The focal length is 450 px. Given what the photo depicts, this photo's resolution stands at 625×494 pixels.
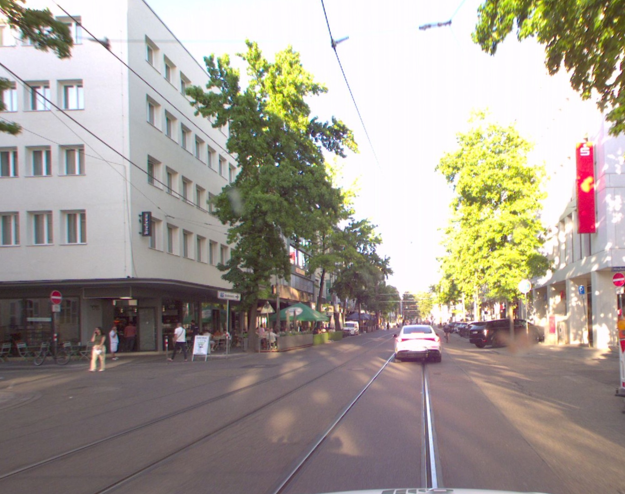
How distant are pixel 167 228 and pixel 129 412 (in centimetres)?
2002

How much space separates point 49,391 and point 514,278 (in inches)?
832

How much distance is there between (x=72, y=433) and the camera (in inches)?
290

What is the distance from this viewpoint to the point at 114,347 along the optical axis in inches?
915

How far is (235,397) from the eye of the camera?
32.4ft

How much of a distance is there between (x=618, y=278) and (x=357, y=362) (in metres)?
11.6

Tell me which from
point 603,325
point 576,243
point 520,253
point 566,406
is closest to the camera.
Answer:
point 566,406

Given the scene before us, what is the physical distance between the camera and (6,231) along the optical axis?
26556mm

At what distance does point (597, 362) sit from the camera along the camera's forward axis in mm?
13767

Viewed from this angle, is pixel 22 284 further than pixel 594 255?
Yes

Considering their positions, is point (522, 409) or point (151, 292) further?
point (151, 292)

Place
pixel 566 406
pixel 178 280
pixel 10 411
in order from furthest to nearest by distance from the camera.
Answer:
pixel 178 280, pixel 10 411, pixel 566 406

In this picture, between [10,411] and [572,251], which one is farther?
[572,251]

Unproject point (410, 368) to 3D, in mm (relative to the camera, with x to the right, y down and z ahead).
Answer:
(3338, 3990, 14321)

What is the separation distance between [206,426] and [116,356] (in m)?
19.2

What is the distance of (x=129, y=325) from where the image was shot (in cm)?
2691

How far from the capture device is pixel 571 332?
74.9 feet

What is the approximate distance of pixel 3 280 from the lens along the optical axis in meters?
25.3

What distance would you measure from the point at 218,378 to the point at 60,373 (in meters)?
7.40

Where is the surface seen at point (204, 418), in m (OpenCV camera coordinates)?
(-1.79, 2.93, 7.93)

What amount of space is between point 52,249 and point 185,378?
13.9 metres

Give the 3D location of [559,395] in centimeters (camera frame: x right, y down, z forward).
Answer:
(503, 292, 796)

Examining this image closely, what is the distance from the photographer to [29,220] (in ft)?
84.3
